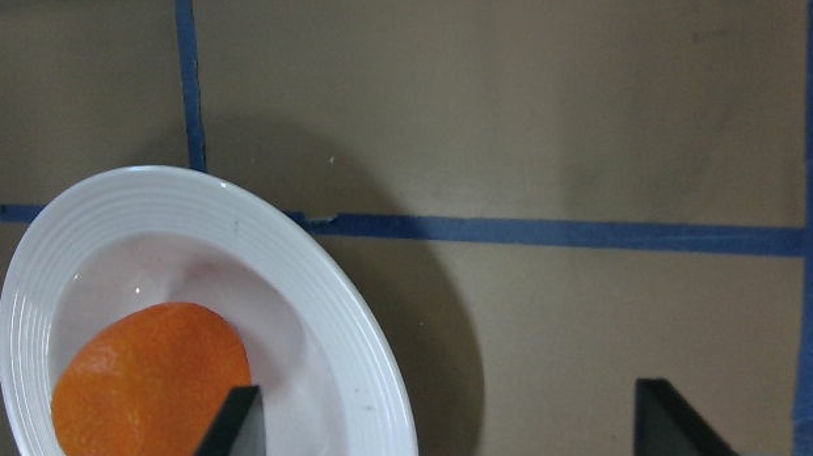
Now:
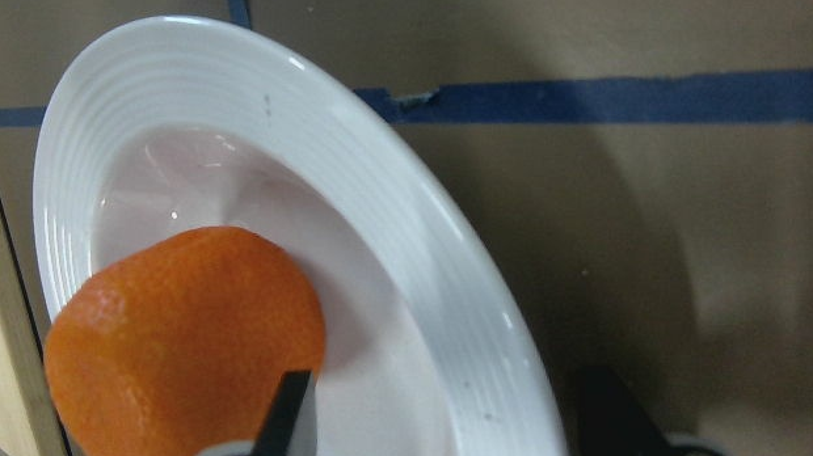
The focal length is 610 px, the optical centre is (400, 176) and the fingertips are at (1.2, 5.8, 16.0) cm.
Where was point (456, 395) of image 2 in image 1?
[350, 398]
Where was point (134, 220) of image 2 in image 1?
[95, 298]
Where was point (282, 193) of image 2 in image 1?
[221, 278]
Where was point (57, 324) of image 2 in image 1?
[74, 372]
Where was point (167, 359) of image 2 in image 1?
[163, 390]
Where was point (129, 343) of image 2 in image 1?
[138, 381]
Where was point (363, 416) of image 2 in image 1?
[274, 433]
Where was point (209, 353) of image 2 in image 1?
[188, 385]
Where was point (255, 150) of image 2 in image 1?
[216, 251]
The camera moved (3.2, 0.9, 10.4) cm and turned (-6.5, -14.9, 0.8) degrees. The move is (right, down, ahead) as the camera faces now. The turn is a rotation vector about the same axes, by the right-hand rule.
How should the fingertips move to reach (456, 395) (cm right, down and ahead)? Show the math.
Match in image 1: (350, 398)
Lens distortion: small
Without the rotation = (350, 398) rotated by (6.5, 14.9, -0.8) degrees = (512, 324)
Disparity in y = 324 - 395 = -71 px
Pixels from centre = 324 - 176 = 148 px
Depth = (focal length · move down - pixels from centre · move ahead) / disparity = (610 · 0.9 - 148 · 10.4) / (-71) = (549 - 1539.2) / (-71) = -990.2 / (-71) = 13.9 cm
Right of the camera = (x - centre x) · depth / focal length = (456 - 400) · 13.9 / 610 = 1.3 cm
Down from the camera = (y - centre y) · depth / focal length = (395 - 176) · 13.9 / 610 = 5.0 cm
Offset = (right, down, depth) - fingertips = (1.3, 5.0, 13.9) - (1.2, 5.8, 16.0) = (0.1, -0.8, -2.1) cm
Between the fingers? yes
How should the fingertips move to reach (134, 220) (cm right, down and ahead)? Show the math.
Match in image 1: (95, 298)
Lens distortion: small
Without the rotation = (95, 298) rotated by (6.5, 14.9, -0.8) degrees = (278, 222)
Disparity in x = 278 - 134 = 144 px
Pixels from centre = 278 - 400 = -122 px
Depth = (focal length · move right - pixels from centre · move ahead) / disparity = (610 · 3.2 - (-122) · 10.4) / 144 = (1952 - (-1268.8)) / 144 = 3220.8 / 144 = 22.4 cm
Right of the camera = (x - centre x) · depth / focal length = (134 - 400) · 22.4 / 610 = -9.8 cm
Down from the camera = (y - centre y) · depth / focal length = (220 - 176) · 22.4 / 610 = 1.6 cm
Offset = (right, down, depth) - fingertips = (-9.8, 1.6, 22.4) - (1.2, 5.8, 16.0) = (-11.0, -4.2, 6.4) cm
Between the fingers? no
